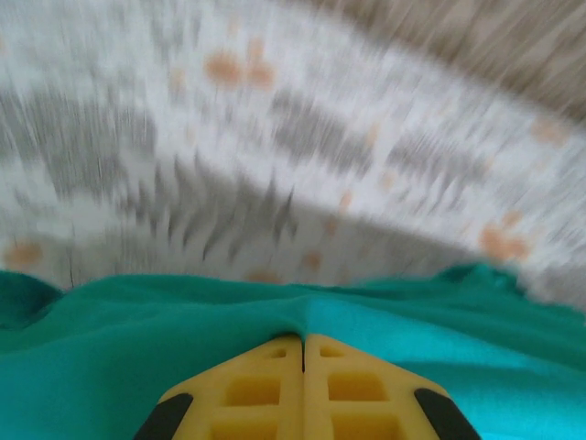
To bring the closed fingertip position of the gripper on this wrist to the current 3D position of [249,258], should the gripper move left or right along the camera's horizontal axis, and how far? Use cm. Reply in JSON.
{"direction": "left", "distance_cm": 4.2}

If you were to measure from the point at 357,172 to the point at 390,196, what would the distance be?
45mm

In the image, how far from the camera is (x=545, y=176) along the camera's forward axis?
1.685 feet

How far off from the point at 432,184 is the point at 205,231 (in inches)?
10.73

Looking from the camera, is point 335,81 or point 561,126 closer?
point 335,81

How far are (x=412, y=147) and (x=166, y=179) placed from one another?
0.951ft

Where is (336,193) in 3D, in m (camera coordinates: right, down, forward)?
(0.041, -0.027, 0.366)

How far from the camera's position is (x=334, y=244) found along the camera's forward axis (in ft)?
1.12

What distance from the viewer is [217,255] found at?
0.30 metres

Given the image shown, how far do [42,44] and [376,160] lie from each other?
0.34 meters

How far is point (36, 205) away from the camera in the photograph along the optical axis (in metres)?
0.26

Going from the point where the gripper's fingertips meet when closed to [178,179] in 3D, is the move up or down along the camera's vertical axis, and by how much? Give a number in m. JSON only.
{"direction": "up", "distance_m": 0.070}

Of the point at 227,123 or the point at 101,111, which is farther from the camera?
the point at 227,123

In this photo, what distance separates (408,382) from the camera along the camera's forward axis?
0.07m

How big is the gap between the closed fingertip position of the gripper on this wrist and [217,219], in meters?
0.23

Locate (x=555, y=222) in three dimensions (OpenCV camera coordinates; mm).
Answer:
(354, 2, 481)

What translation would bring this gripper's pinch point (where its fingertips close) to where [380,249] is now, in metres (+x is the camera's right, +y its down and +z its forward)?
(0.083, -0.005, 0.266)

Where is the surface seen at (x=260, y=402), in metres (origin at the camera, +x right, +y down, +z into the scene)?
(-0.007, 0.038, 0.074)

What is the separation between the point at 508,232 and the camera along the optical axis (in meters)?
0.44

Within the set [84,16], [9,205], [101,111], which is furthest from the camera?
[84,16]

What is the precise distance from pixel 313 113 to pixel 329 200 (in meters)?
0.11

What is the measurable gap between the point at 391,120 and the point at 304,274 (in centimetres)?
23.7

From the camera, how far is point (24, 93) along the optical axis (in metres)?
0.29

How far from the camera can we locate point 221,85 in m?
0.37

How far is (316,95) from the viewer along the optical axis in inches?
16.12

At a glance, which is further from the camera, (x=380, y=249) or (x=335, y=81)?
(x=335, y=81)

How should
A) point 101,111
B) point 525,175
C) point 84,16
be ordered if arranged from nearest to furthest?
point 101,111
point 84,16
point 525,175
